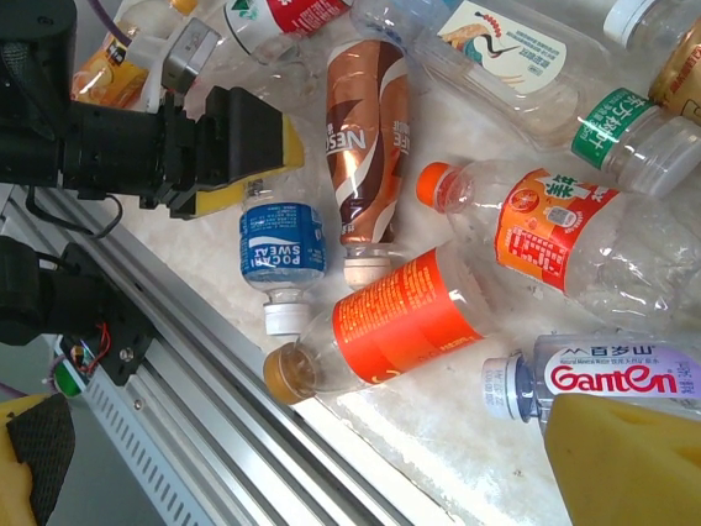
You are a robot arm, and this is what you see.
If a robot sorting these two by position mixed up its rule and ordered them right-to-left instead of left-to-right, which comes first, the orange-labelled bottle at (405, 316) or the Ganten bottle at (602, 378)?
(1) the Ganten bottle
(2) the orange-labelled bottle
1
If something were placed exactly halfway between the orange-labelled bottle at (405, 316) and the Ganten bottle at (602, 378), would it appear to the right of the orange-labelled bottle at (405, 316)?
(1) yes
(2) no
1
